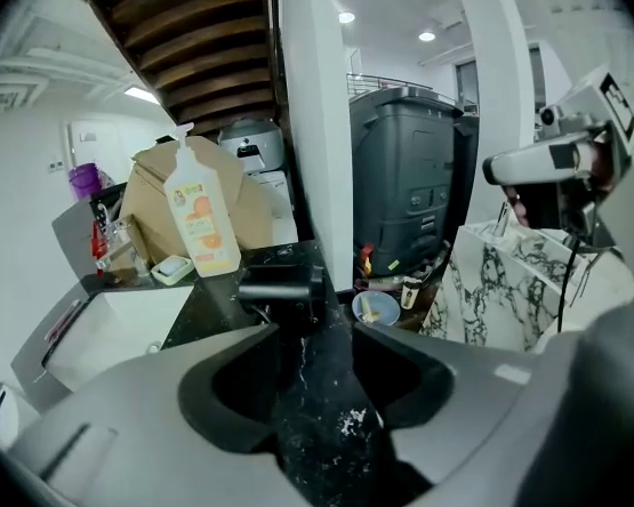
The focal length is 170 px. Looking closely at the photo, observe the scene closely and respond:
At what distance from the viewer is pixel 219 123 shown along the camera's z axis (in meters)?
1.755

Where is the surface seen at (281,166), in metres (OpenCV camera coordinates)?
(-0.295, -0.720, 1.302)

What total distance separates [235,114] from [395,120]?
2227mm

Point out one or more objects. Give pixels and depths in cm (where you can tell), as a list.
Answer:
- counter (329,421)
- grey bin (409,193): 71.2 cm
- hair dryer (281,292): 21.9 cm

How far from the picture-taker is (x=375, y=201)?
798mm

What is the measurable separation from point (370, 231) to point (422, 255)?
37.1 cm

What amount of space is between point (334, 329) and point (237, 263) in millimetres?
263

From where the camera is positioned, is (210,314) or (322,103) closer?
(210,314)

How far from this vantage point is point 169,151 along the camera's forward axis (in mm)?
326

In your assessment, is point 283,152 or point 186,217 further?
point 283,152

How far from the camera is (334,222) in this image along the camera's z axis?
709 mm

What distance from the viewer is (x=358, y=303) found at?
35.88 inches

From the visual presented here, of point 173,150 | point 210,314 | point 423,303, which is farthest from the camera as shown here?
point 423,303

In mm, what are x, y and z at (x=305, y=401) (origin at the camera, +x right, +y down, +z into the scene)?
(-13, 170, 165)

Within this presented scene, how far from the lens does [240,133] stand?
107.7cm

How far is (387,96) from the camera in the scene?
505mm

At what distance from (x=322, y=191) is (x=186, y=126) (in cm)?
59.6

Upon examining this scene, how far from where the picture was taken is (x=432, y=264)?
3.184 feet
